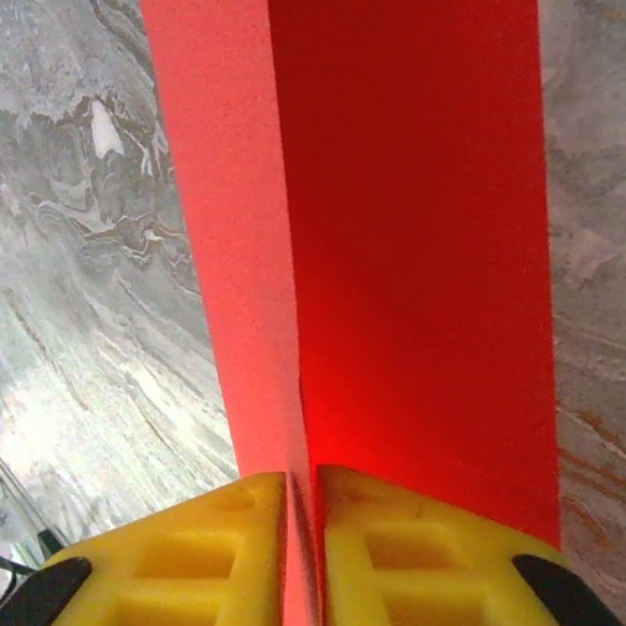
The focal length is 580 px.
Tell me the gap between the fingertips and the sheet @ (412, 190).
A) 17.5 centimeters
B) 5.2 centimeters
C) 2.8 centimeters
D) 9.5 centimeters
B
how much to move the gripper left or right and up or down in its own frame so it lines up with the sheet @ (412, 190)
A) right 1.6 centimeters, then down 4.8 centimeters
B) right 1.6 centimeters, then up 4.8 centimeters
B
